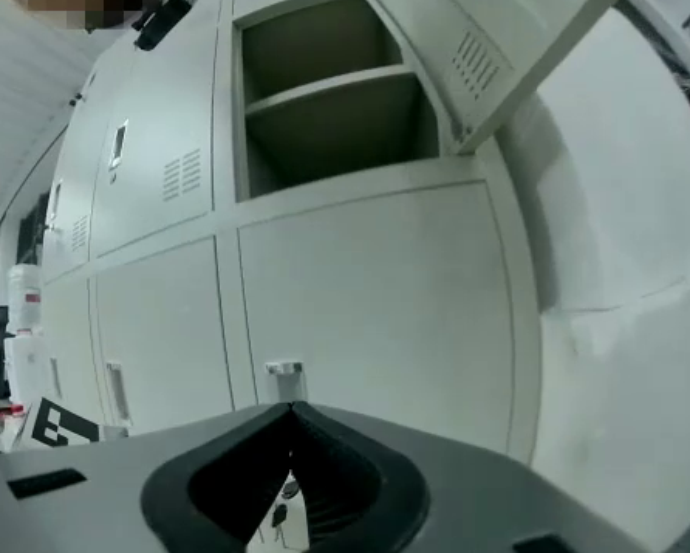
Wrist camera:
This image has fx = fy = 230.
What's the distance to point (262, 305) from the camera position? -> 22.3 cm.
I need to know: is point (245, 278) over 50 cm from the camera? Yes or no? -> No.
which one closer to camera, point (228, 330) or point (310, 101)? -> Point (228, 330).
